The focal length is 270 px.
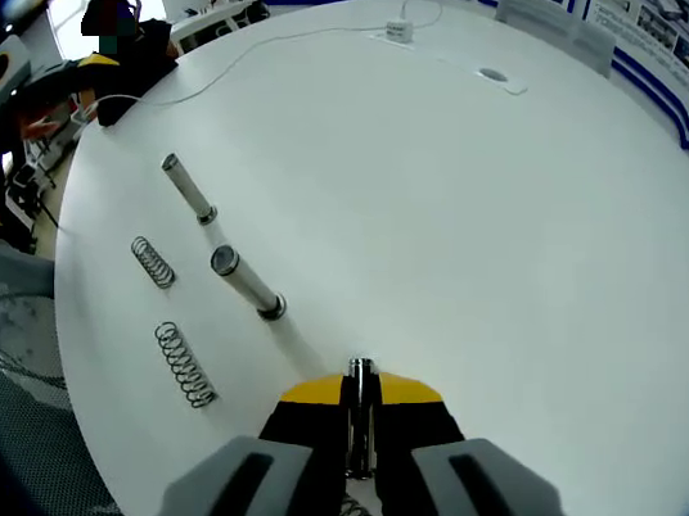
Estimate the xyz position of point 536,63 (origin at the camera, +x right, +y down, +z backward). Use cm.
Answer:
(36.2, -37.4, -31.8)

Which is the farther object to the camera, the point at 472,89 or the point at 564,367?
the point at 472,89

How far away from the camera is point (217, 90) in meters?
0.292

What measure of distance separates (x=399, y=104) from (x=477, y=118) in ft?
0.257

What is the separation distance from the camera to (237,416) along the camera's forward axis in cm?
11.7

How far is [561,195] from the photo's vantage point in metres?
0.165

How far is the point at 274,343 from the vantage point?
0.135 metres

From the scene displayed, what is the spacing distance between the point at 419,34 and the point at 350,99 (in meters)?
0.311

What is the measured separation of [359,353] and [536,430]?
0.362ft

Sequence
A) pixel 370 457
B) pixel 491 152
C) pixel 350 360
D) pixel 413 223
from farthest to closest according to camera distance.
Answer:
pixel 491 152, pixel 413 223, pixel 350 360, pixel 370 457

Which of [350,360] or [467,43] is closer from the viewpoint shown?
[350,360]

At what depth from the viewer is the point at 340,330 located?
0.136 m

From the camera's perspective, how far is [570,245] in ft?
0.473

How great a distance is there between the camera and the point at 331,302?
0.144m

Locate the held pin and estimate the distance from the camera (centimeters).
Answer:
[359, 410], 10.5 centimeters

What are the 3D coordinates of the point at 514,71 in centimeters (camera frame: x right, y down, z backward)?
(26.0, -29.1, -28.3)

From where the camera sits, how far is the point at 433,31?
37.3 centimetres

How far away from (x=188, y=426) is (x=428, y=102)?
0.328 m
